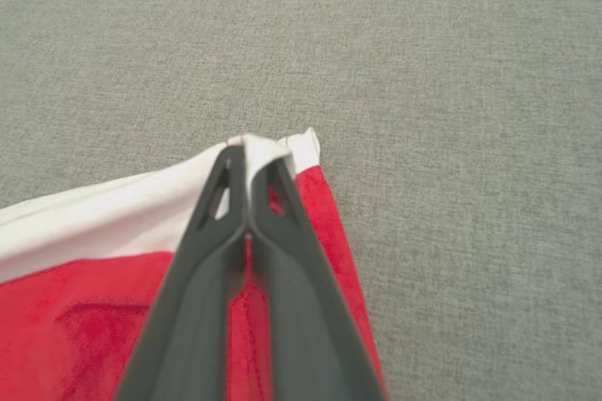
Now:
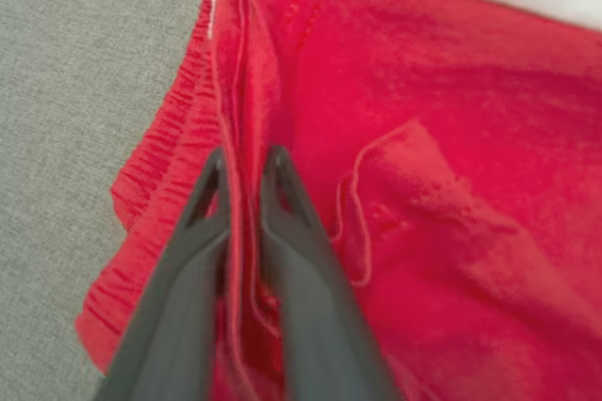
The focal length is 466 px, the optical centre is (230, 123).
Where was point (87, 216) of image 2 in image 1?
out of view
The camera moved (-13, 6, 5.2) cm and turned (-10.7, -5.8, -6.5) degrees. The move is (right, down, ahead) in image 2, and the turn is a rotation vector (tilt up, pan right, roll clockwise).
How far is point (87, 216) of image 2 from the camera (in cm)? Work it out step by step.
In image 1: out of view, so can't triangulate
Depth ≈ 17.3 cm
